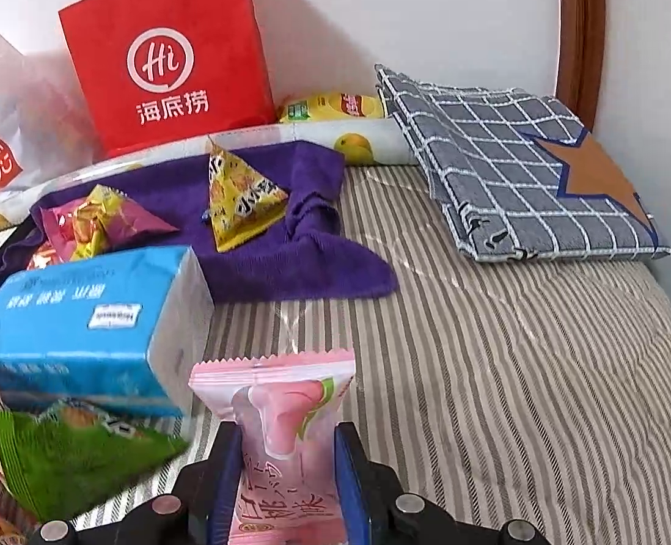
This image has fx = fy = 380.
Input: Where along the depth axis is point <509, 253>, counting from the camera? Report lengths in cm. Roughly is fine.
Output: 25 centimeters
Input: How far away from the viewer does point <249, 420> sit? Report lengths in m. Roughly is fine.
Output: 0.11 meters
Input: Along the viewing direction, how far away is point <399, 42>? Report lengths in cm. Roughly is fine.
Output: 46 centimeters
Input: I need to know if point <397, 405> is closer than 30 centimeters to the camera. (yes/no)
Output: yes
